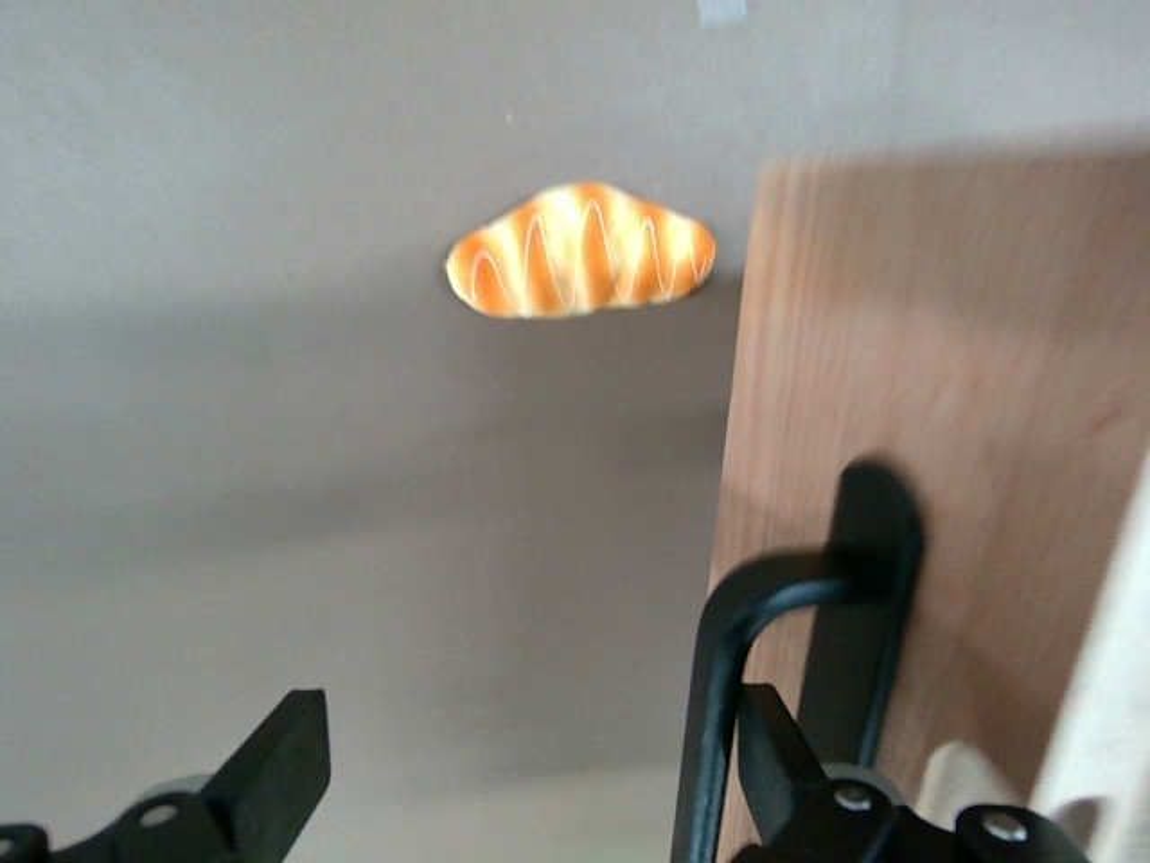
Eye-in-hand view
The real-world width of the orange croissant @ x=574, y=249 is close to 2.4 in.
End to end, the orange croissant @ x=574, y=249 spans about 5.1 in.
